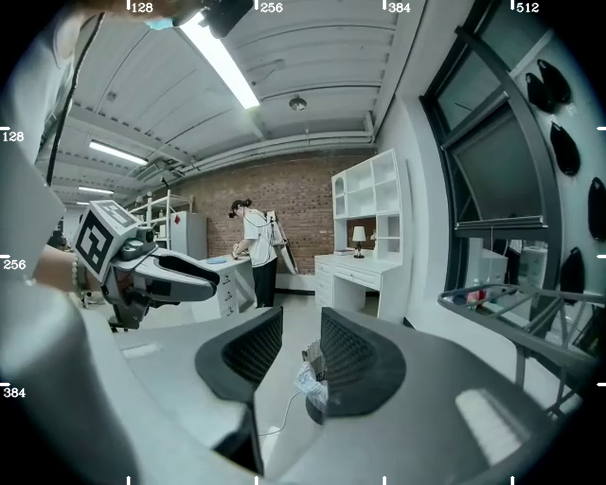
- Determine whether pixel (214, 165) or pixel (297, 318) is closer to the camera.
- Pixel (297, 318) is the nearer one.
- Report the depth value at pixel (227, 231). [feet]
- The depth is 8.9 ft.
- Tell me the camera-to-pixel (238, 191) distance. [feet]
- It's roughly 8.6 ft from the lens.
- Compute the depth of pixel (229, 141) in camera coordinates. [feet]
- It's 7.7 ft away.
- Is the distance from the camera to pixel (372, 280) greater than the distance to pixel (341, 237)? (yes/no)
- No.
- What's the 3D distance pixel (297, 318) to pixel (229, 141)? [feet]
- Roughly 10.7 ft in a straight line.
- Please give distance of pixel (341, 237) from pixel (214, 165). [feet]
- I'd say 9.1 ft.
